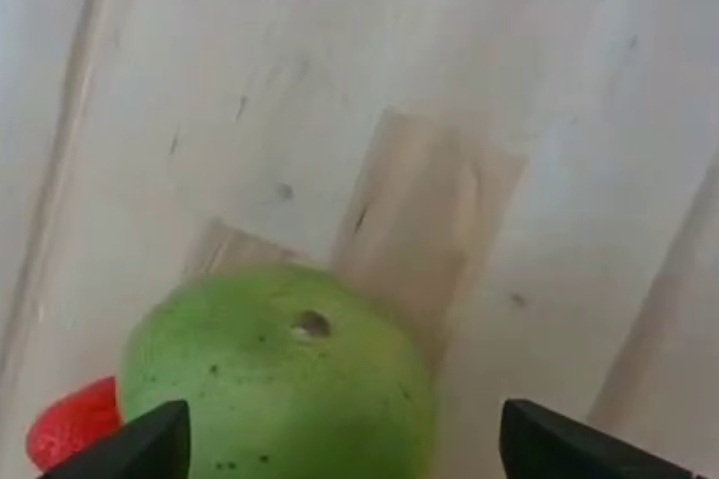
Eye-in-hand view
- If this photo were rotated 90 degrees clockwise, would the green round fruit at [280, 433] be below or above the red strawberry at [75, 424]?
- Below
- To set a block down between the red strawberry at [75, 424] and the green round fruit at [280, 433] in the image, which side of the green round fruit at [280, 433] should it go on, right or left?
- Left
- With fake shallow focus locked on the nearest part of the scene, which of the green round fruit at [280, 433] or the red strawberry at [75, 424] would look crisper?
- The green round fruit
